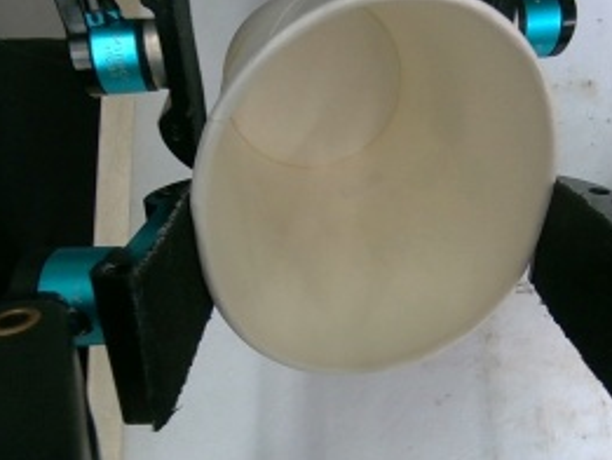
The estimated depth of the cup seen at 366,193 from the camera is 146 millimetres.
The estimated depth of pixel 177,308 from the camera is 84 millimetres.
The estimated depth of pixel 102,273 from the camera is 72 millimetres.
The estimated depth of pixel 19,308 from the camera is 73 millimetres.
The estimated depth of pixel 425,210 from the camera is 130 millimetres.
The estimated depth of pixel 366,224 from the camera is 137 millimetres.
